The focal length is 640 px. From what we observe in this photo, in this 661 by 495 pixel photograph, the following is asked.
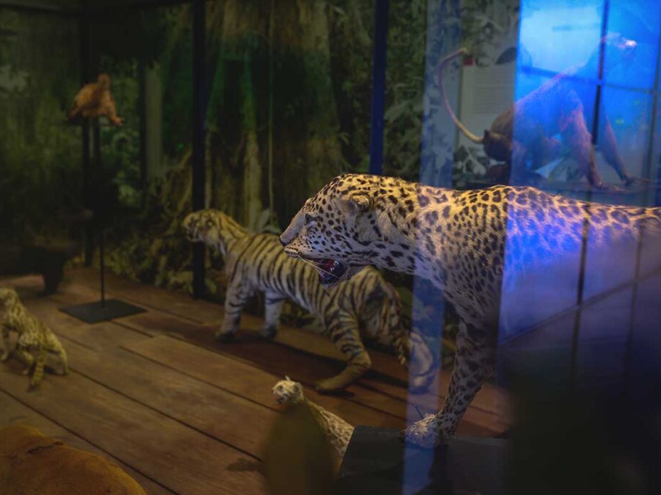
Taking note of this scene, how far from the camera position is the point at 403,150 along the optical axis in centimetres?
219

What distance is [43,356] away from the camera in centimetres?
228

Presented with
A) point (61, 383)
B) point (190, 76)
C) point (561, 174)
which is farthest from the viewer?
point (190, 76)

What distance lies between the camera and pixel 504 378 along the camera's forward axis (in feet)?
2.54

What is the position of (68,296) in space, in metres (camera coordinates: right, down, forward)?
(-1.35, 0.25, 3.25)

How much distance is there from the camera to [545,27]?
3.75 ft

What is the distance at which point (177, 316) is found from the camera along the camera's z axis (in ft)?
9.94

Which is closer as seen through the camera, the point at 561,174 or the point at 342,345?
the point at 561,174

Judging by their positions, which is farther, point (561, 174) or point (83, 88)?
point (83, 88)

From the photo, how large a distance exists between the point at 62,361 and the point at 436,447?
1638mm

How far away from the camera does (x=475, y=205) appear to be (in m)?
1.09

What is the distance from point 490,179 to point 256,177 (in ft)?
4.76

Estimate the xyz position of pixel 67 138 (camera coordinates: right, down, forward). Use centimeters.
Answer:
(-153, -63, 365)

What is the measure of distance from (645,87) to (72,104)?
10.6 feet

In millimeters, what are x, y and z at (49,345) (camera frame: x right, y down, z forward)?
(-1037, 362, 2324)

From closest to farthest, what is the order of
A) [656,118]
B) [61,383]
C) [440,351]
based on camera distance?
[656,118] < [440,351] < [61,383]

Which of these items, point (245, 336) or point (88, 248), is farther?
point (88, 248)

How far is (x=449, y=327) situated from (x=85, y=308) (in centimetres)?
220

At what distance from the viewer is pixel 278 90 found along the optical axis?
2783mm

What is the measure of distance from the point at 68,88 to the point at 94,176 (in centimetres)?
51

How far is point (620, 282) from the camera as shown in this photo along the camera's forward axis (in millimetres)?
786

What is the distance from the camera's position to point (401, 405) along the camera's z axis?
78.4 inches

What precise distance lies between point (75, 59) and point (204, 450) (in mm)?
2692
